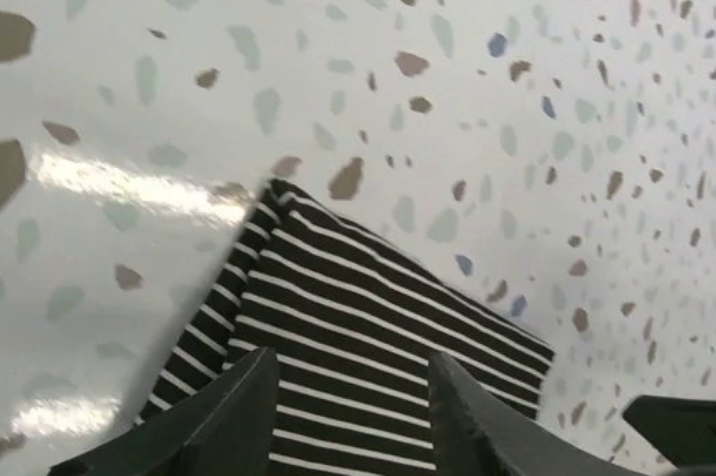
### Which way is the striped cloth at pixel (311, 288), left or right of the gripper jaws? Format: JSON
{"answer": "left"}

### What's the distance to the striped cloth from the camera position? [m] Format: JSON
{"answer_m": 0.242}

